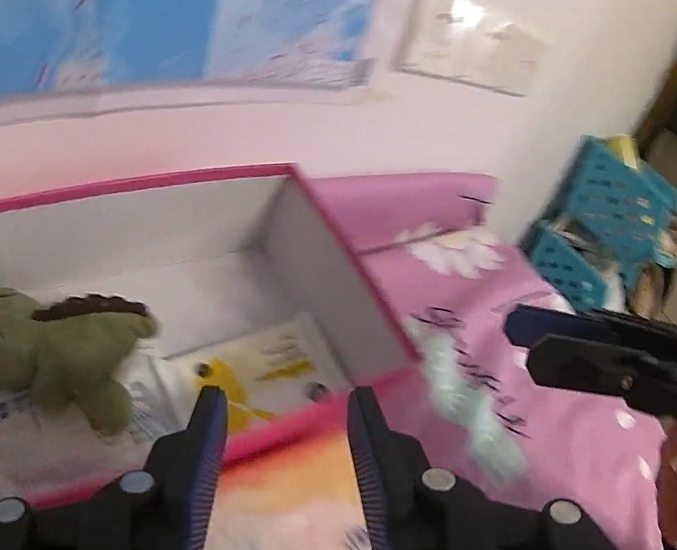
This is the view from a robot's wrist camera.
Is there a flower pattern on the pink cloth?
Yes, the pink cloth has pale flowers printed on it.

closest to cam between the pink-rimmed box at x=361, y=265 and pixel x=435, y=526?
Pixel x=435, y=526.

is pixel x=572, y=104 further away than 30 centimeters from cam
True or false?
True.

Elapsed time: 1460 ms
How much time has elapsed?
The elapsed time is 1460 ms.

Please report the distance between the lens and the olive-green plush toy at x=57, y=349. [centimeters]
19.9 centimeters.

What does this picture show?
It shows dark gripper fingers in front of an open pink-edged box with a green plush toy inside, beside a pink floral cloth.

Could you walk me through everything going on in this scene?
An open box with pink edges holds a green stuffed toy and a flat packet with a yellow design, and it sits near a pink floral cloth. Dark gripper fingers reach in from the bottom, and another dark gripper-like tool comes in from the right. Behind them are a pale wall with papers on it and some teal baskets.

